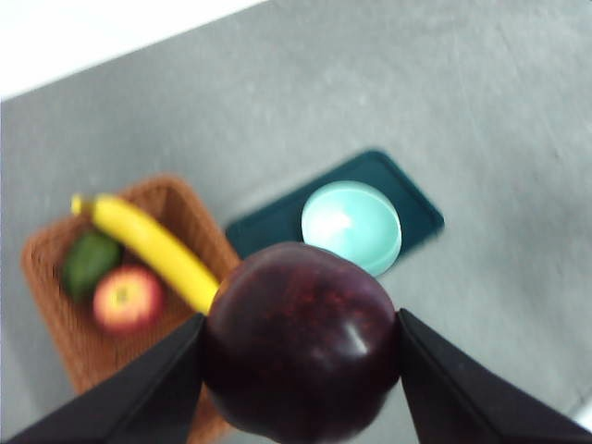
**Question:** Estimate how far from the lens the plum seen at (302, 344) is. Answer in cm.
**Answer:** 10.7

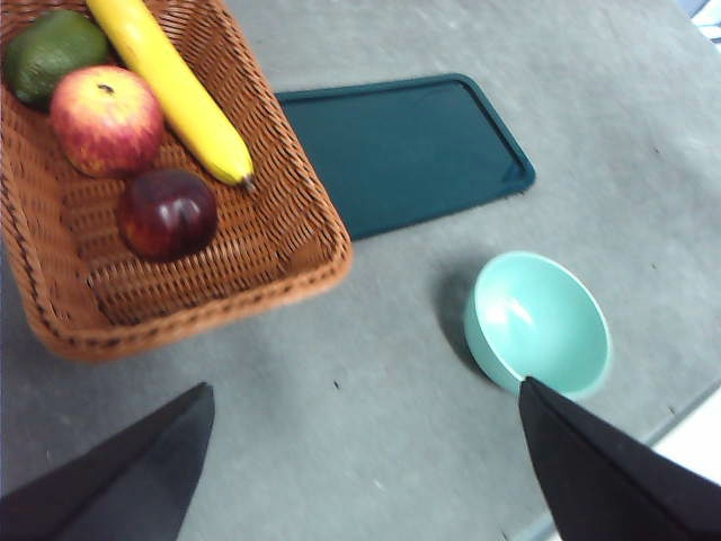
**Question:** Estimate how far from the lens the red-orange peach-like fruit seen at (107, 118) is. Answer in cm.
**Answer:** 32.7

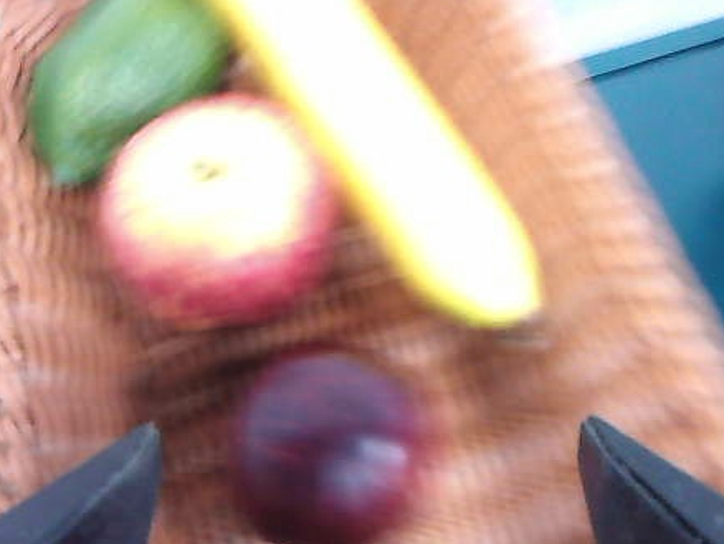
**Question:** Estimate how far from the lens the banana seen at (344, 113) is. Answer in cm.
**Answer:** 24.5

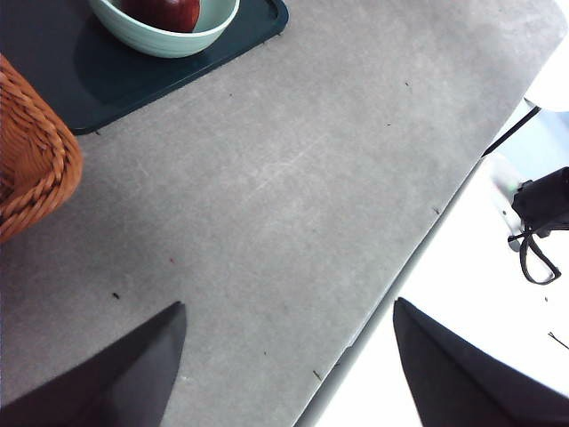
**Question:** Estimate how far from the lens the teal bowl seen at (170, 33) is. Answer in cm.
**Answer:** 29.3

